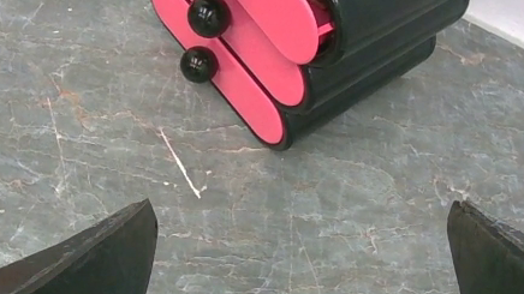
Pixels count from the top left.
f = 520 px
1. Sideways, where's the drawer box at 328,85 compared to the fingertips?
right: 17 mm
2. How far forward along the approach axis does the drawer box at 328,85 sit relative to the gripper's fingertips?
188 mm
